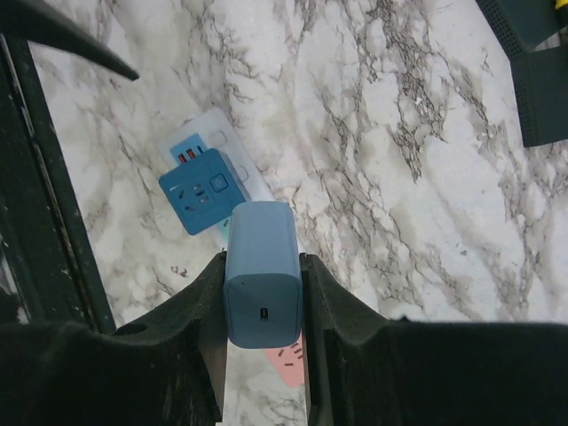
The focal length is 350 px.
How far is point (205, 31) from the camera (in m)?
0.373
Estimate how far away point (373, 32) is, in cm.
38.1
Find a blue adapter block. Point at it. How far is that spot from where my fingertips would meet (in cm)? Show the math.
Where the fingertips would meet: at (273, 261), depth ≈ 14.9 cm
Blue adapter block: at (201, 190), depth ≈ 30.1 cm
Ahead = object depth - fingertip depth = 30.1 - 14.9 = 15.2 cm
Right of the fingertips ≈ -6.8 cm
Down from the fingertips ≈ -4.1 cm
Straight-line distance = √(ahead² + right² + down²) = √(15.2² + (-6.8)² + (-4.1)²) = 17.1 cm
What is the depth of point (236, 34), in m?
0.375
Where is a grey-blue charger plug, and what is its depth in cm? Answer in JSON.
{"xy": [263, 275], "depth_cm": 11.6}
